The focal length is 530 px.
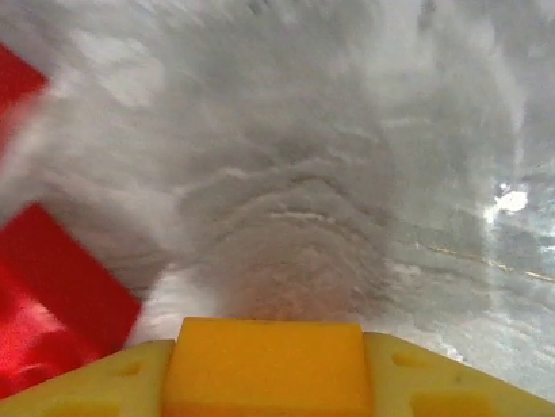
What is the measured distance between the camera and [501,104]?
0.09 metres

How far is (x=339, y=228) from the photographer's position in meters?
0.10

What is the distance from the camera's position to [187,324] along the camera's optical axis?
0.09 m

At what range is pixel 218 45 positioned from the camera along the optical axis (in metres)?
0.09

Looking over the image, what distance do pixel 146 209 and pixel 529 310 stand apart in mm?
75

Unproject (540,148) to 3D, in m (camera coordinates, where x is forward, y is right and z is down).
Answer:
(0.089, 0.044, -0.010)

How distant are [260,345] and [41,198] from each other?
0.05 meters

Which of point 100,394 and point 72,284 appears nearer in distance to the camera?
point 100,394

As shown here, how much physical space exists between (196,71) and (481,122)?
4.8 centimetres

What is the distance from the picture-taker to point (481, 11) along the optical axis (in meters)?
0.08

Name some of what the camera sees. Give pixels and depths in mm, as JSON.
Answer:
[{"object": "orange-yellow lego", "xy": [264, 363], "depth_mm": 86}]

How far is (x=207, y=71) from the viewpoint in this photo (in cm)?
8.7

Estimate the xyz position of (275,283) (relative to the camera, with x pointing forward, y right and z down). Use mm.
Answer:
(105, -1, 15)

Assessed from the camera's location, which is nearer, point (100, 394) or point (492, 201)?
point (100, 394)

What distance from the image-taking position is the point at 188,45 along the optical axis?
8.6 cm

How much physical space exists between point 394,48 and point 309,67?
0.01 m

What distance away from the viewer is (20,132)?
95 millimetres
